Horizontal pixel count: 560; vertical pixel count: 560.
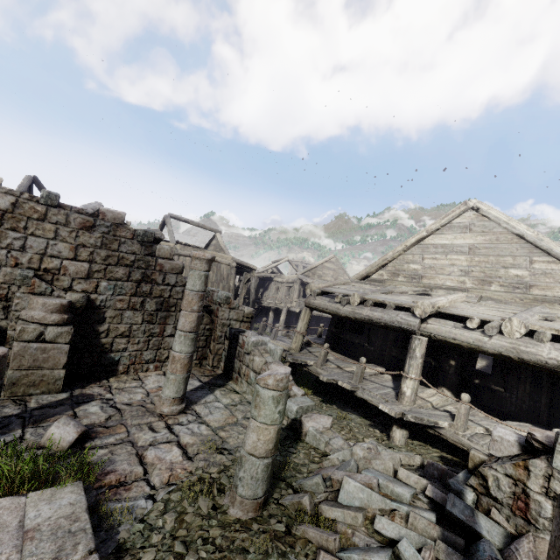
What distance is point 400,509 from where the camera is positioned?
12.8 feet

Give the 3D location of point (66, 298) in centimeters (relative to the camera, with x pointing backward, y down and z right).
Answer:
(-707, 48, -541)

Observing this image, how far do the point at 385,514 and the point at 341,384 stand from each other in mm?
4289

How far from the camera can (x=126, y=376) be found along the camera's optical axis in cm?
834

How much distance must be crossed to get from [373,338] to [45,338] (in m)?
10.0

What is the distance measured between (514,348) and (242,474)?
5846 mm

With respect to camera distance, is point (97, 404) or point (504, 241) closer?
point (97, 404)

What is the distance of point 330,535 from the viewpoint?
3617mm

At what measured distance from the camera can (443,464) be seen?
6172 mm

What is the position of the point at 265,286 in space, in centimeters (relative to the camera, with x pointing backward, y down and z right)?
(-3259, 76, -168)

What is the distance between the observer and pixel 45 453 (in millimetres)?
4402

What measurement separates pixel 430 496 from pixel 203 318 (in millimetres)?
7852

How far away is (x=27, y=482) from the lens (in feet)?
12.4

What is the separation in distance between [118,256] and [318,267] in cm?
2278

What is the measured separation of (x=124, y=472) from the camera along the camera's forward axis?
4645 millimetres

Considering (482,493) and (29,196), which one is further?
(29,196)

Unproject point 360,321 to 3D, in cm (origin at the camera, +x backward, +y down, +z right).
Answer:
(-884, 131, 255)

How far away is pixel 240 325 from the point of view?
10523 mm

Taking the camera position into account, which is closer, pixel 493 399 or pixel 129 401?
pixel 129 401

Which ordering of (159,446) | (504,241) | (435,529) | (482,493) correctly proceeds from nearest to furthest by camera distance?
1. (435,529)
2. (482,493)
3. (159,446)
4. (504,241)

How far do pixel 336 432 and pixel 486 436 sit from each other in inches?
129

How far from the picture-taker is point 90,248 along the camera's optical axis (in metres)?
7.59

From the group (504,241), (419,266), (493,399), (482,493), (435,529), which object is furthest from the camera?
(419,266)
